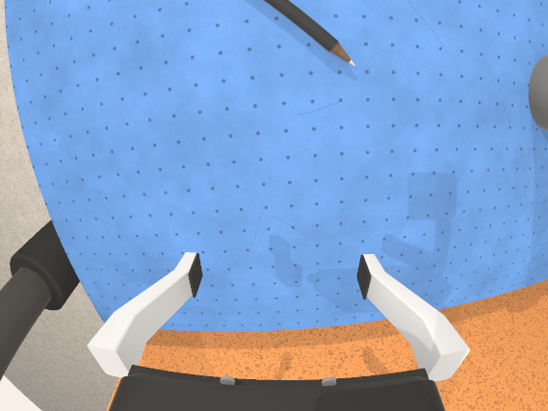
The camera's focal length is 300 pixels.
Depth of the pen at x=289, y=11 from the viewer in inches? Answer in JSON. -> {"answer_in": 6.4}
Give me the range from the camera to the spot at pixel x=109, y=34. [inches] Answer in JSON. -> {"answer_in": 6.8}
Estimate the real-world distance between the pen at x=289, y=11 and the spot at pixel x=511, y=295. [inches] Answer in JSON. -> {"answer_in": 21.6}
What's the distance from my viewpoint to the spot at pixel x=507, y=131 in inches? Answer in JSON. -> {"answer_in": 8.0}
Please verify whether the lens is less than 5 inches from the spot at pixel x=55, y=97. Answer in JSON. -> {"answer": false}
In this image, is the spot at pixel x=511, y=295 over 34 inches away from the camera? Answer in JSON. -> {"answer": false}
